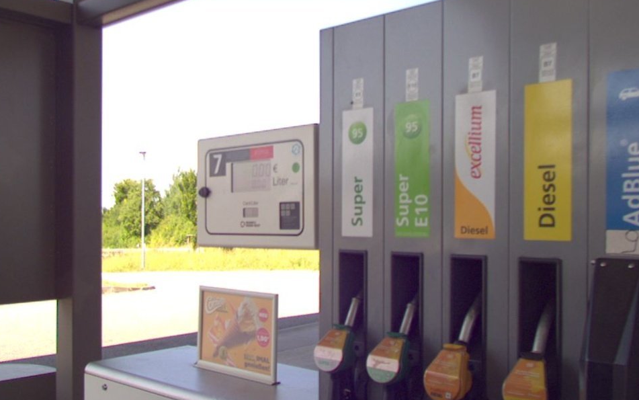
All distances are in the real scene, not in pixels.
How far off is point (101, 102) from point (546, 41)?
9.36ft

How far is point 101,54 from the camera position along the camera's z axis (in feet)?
12.4

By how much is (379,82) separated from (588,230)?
22.6 inches

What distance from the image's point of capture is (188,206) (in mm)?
2084

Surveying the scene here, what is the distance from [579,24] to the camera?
1.34 meters

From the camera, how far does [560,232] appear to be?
1.36 metres

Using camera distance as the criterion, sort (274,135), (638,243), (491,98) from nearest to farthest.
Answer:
1. (638,243)
2. (491,98)
3. (274,135)

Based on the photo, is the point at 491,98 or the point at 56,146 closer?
the point at 491,98

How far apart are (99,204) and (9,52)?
950mm

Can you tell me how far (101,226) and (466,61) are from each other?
2680 millimetres

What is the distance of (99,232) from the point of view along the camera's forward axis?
3.69m

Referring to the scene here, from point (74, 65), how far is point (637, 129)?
10.1 ft

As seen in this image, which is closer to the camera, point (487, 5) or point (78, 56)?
point (487, 5)

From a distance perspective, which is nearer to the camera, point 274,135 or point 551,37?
point 551,37

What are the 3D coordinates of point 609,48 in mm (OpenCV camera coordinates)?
(582, -296, 1456)

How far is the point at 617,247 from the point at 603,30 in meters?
0.40

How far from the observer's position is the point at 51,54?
372 cm

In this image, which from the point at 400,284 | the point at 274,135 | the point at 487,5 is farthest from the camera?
the point at 400,284

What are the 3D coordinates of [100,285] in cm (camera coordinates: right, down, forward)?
(-126, 48, 371)

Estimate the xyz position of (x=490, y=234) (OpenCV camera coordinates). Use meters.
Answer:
(0.35, 0.07, 1.43)

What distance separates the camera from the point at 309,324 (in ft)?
32.9

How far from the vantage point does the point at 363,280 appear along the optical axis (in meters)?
19.8

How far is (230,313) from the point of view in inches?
446
